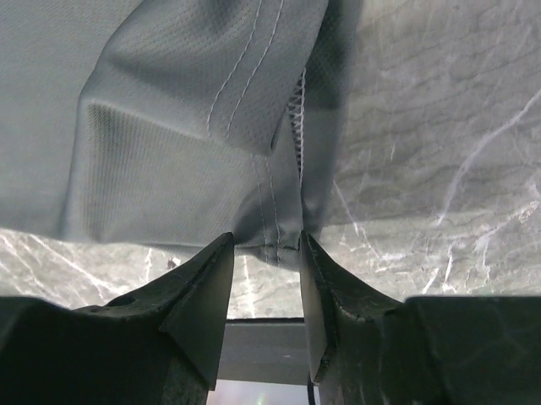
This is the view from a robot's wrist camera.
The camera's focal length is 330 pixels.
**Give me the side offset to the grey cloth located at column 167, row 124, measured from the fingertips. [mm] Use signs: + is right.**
-33

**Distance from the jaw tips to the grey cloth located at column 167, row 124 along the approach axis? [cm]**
1.2

